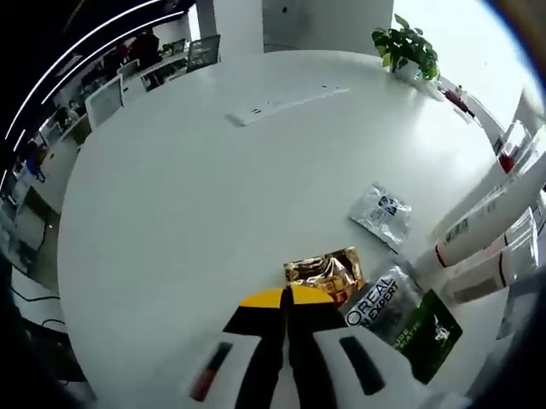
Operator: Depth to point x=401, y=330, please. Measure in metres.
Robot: 0.098 metres
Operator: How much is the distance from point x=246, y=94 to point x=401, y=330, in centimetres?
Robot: 44.1 centimetres
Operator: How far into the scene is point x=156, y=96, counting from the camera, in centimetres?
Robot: 40.7 centimetres
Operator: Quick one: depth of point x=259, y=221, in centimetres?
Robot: 16.4 centimetres
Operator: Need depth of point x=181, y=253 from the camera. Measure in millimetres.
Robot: 148 millimetres
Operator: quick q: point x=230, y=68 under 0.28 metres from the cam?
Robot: no
